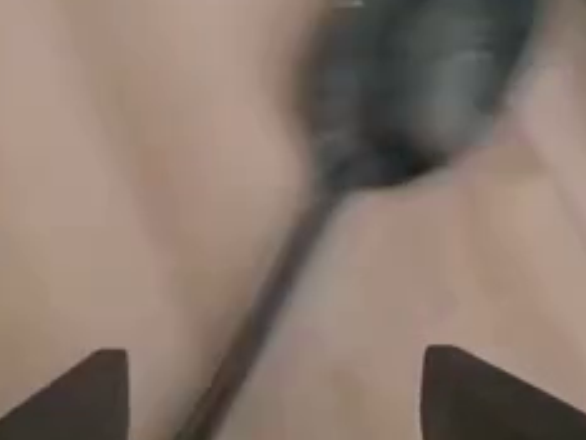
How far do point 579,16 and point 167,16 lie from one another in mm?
106

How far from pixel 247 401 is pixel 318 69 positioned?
7.0 cm

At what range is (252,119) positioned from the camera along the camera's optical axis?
164mm

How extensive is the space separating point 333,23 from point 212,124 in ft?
0.12

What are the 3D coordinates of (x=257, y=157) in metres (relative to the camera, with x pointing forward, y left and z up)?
(0.162, 0.007, 0.012)

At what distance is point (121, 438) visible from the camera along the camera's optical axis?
9.3 cm

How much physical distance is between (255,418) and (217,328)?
0.02 metres

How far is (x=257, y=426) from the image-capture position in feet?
0.49

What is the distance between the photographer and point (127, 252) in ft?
0.48

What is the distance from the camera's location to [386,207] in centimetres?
17.2

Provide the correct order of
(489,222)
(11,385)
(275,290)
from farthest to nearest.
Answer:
(489,222) → (275,290) → (11,385)

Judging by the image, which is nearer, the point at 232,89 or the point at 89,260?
the point at 89,260

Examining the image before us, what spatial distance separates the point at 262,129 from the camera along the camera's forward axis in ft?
0.54

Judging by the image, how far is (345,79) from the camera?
6.80 inches

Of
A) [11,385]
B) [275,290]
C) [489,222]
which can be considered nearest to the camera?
[11,385]

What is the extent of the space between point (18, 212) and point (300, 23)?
2.85 inches

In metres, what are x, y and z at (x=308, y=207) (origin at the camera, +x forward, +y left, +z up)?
(0.164, -0.003, 0.002)

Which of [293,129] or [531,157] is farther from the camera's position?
[531,157]

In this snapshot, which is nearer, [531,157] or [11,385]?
[11,385]

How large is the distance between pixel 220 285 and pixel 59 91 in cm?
4.7

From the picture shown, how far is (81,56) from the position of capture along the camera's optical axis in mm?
152

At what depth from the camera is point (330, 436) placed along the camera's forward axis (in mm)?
155

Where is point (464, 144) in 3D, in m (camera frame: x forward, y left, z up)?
(0.182, -0.036, 0.016)
